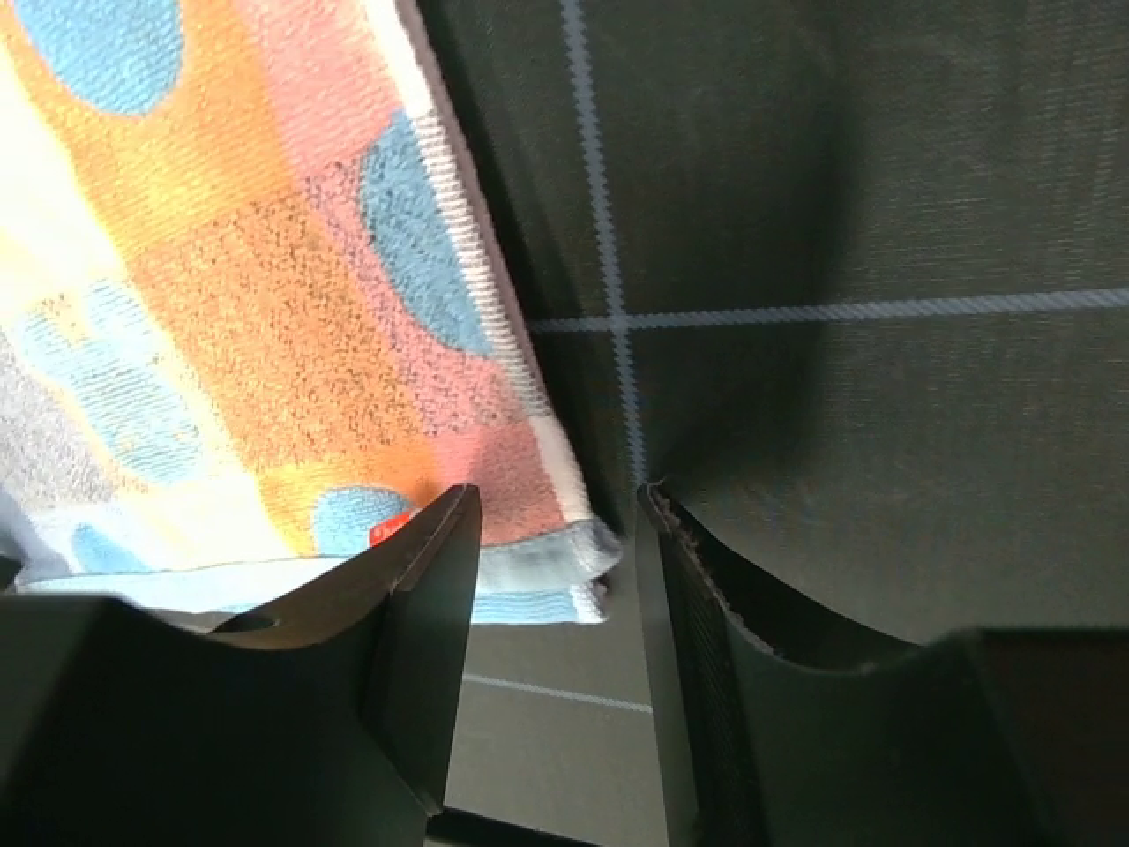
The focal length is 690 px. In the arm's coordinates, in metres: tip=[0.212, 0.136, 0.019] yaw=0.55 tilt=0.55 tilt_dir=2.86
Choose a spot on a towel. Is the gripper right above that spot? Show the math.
Towel: at (265, 343)
Where the gripper would land: (560, 498)
Gap right in the picture: about -0.071 m
Gap up in the picture: about 0.028 m
Picture right, in the arm's axes = (cos(yaw), sin(yaw)) = (cos(0.55), sin(0.55)) = (0.853, 0.523)
Picture up, in the arm's axes = (-sin(yaw), cos(yaw)) = (-0.523, 0.853)
Move = gap right * picture right + gap up * picture up = -0.071 * (0.853, 0.523) + 0.028 * (-0.523, 0.853) = (-0.075, -0.013) m
Target = tip + move = (0.212, 0.136) + (-0.075, -0.013) = (0.137, 0.123) m
Length of the move = sqrt((-0.075)^2 + (-0.013)^2) = 0.076 m
Lined up (within 0.02 m)? 0.076 >= 0.02, so no
